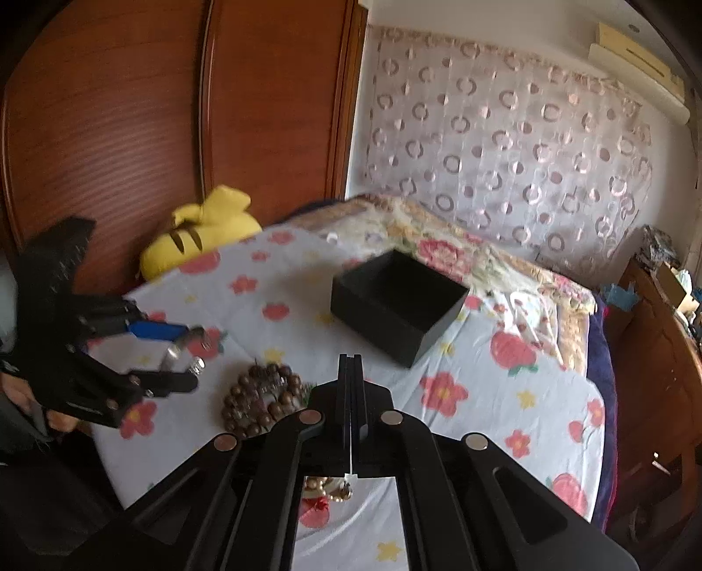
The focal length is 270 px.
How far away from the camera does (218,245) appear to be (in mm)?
671

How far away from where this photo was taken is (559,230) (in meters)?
1.462

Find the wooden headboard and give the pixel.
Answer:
[131,131]

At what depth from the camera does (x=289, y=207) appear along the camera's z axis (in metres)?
1.179

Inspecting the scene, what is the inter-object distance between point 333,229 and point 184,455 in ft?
3.085

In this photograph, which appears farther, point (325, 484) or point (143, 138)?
point (143, 138)

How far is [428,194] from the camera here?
196.9cm

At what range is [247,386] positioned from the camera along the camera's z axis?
0.235 meters

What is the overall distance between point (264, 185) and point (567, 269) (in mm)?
2047

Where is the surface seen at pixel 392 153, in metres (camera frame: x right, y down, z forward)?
(0.345, -1.150, 1.958)

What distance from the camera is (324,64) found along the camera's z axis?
86.9 centimetres

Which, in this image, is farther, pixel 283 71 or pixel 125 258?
pixel 283 71

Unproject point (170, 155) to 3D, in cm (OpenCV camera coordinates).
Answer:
(-56.9, -44.4, 63.0)

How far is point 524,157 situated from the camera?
4.559 ft

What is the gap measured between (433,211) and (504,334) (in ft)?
6.162

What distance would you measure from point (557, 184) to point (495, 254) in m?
0.941

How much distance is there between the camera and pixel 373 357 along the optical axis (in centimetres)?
29.8

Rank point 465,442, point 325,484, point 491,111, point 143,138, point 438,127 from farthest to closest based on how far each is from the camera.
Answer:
point 438,127, point 491,111, point 143,138, point 325,484, point 465,442
